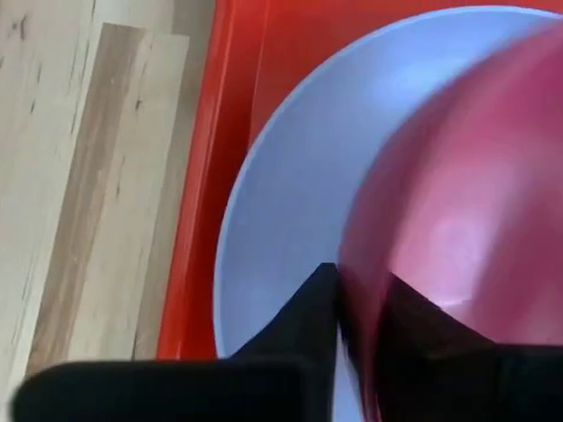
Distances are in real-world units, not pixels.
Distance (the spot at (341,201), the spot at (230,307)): 7.2 cm.
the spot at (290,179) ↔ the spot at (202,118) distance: 4.8 cm.
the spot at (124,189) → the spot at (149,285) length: 4.7 cm.
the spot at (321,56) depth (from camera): 19.8 cm.
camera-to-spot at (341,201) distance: 18.1 cm.
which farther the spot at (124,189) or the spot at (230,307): The spot at (124,189).
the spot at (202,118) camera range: 17.2 cm.
